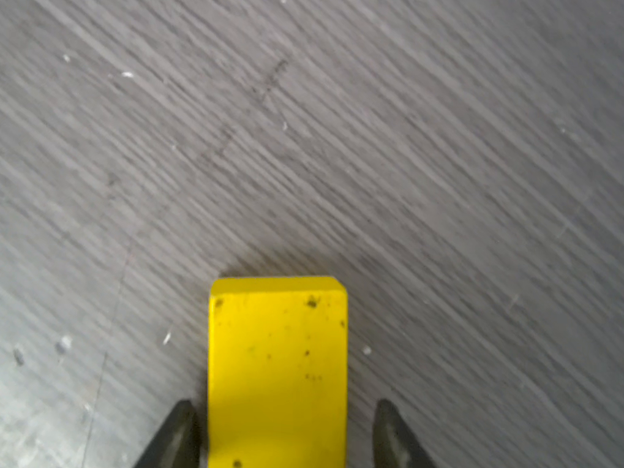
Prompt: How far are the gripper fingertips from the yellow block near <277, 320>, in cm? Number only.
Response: 3.1

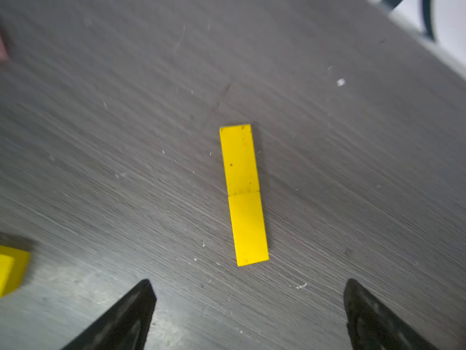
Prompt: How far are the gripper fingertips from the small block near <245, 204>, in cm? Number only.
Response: 8.6

